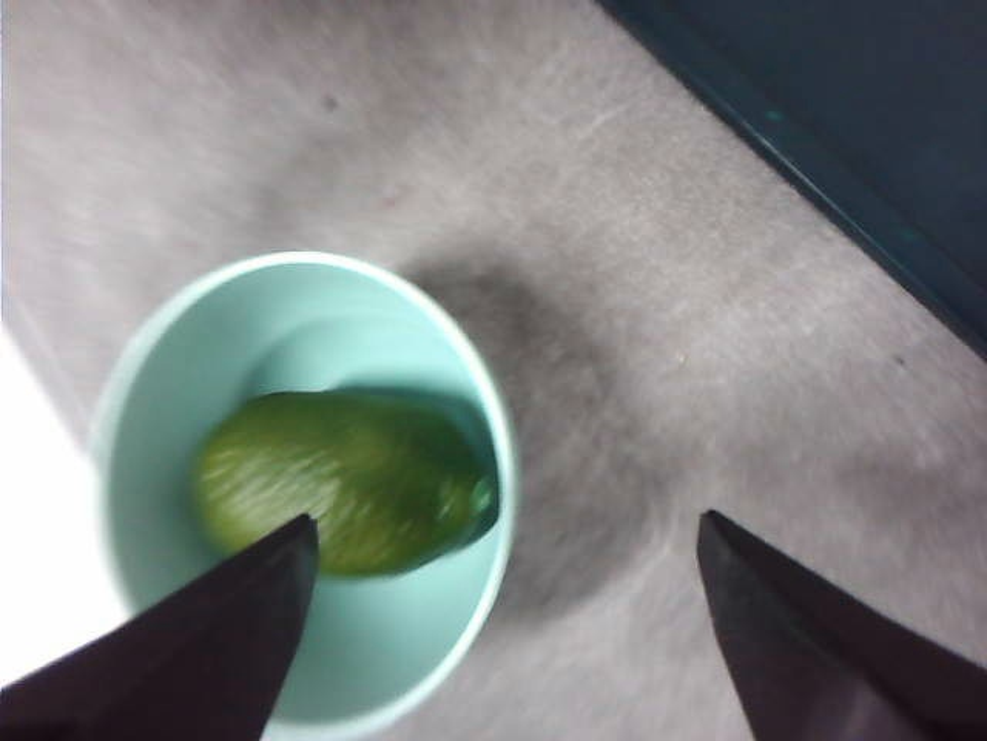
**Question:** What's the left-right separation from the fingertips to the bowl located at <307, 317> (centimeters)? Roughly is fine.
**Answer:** About 6 centimeters left, I think.

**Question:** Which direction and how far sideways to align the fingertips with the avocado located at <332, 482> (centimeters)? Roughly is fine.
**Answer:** About 5 centimeters left.

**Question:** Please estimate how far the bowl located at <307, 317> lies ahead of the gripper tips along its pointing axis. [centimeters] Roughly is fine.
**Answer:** About 10 centimeters.

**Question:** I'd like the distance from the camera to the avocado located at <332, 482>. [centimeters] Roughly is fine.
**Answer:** The avocado located at <332, 482> sits about 18 centimeters away.

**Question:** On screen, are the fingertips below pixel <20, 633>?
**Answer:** No.

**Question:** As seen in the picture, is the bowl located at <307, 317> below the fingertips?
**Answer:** No.

